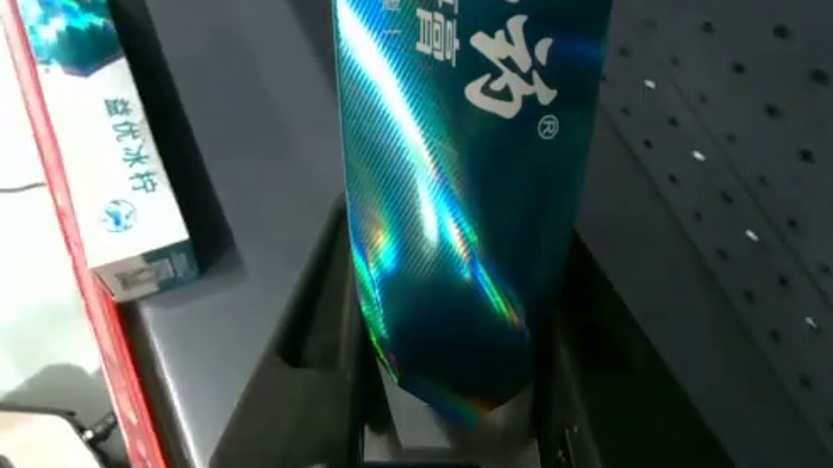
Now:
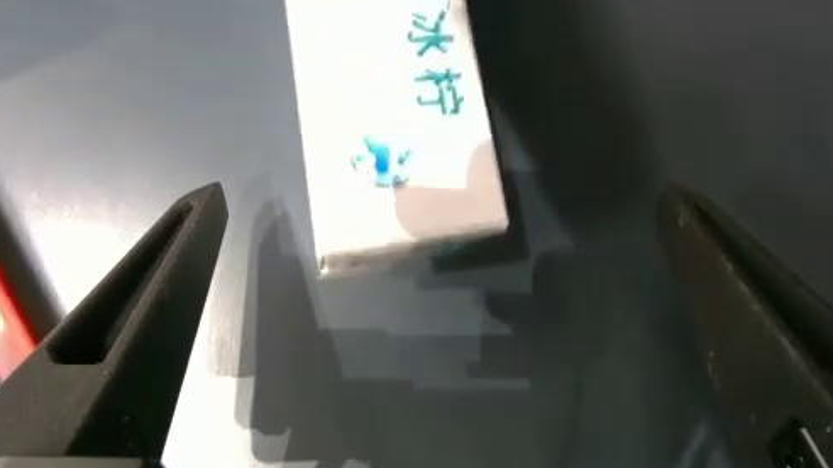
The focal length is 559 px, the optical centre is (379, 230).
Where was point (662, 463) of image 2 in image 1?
out of view
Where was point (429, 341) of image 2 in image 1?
out of view
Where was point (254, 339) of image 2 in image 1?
out of view
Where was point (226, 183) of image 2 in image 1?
hidden
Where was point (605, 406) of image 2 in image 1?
out of view
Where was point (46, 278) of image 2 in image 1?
out of view
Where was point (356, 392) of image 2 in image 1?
out of view
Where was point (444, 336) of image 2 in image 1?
out of view
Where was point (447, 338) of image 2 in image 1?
out of view
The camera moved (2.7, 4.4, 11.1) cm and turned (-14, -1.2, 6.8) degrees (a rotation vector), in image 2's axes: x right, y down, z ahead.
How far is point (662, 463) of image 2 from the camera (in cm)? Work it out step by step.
In image 1: out of view, so can't triangulate
Depth by eye ≈ 15.4 cm
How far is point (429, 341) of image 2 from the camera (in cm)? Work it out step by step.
In image 1: out of view, so can't triangulate
Depth by eye ≈ 14.9 cm
